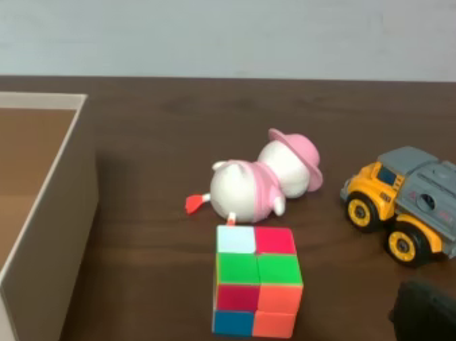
[request] Is the truck to the gripper's left or to its right?
[reply] Right, judging by the image.
[request] Left of the end effector or right of it, where's the coloured cube at (259, 278)?
[reply] right
[request] Report the distance the coloured cube at (259, 278) lies ahead of the fingertips along the gripper's heading. I need it in centimetres.
[reply] Roughly 12.9 cm.
[request] Given the gripper's current pointing direction, how far ahead of the fingertips is the truck (centimetres)?
[reply] 20.4 cm forward.
